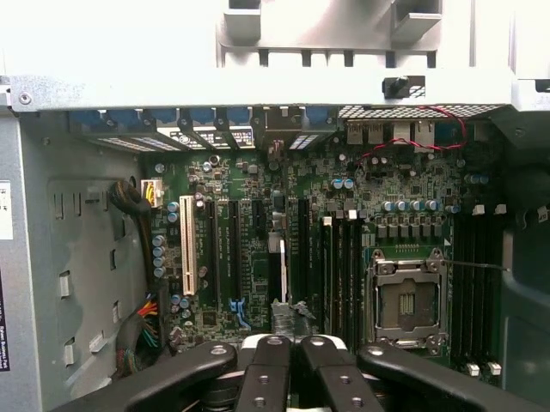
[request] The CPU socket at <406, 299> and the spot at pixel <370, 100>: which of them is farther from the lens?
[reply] Between the CPU socket at <406, 299> and the spot at pixel <370, 100>, the greater distance from the camera belongs to the CPU socket at <406, 299>.
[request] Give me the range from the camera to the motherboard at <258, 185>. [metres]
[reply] The motherboard at <258, 185> has a depth from the camera of 0.302 m.
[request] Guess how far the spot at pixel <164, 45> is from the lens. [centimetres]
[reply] The camera is separated from the spot at pixel <164, 45> by 30.6 cm.
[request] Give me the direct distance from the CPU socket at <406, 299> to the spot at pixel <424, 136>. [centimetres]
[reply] The Euclidean distance from the CPU socket at <406, 299> to the spot at pixel <424, 136> measures 14.8 cm.
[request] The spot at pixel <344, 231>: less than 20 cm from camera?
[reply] No
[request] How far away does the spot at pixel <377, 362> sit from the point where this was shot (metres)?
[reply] The camera sees the spot at pixel <377, 362> at a depth of 0.096 m.
